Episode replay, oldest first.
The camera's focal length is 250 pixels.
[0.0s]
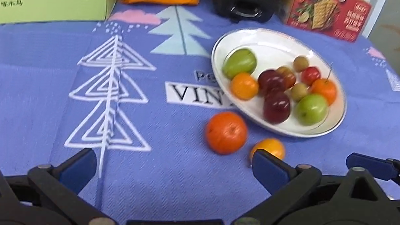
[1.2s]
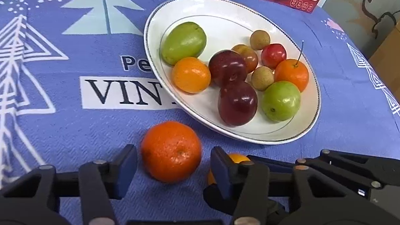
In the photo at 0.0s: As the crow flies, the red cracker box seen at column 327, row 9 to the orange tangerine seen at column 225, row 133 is thirty-nine centimetres.
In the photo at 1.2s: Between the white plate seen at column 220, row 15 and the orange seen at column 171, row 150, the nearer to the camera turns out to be the orange.
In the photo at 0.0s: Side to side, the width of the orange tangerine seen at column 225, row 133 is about four centimetres.
